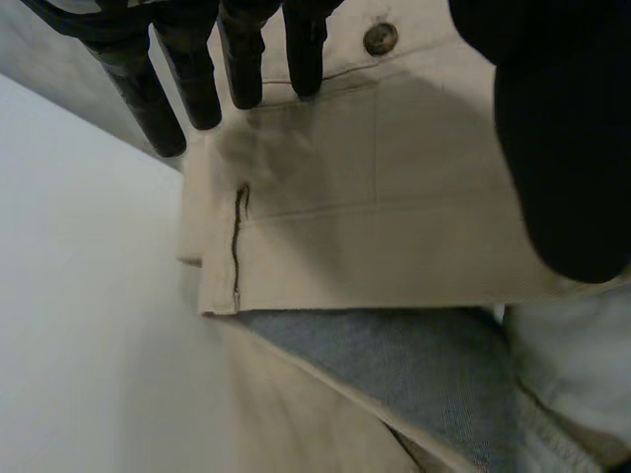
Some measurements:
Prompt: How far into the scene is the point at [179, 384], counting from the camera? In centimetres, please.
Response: Somewhere near 36.3 cm.

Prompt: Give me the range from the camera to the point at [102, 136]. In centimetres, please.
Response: Looks like 46.5 cm.

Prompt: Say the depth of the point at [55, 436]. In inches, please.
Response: Roughly 11.0 in.

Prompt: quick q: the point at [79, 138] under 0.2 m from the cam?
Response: no

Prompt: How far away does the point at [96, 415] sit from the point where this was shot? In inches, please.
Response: The point at [96, 415] sits about 11.9 in away.

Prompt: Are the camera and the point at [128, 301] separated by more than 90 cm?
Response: no

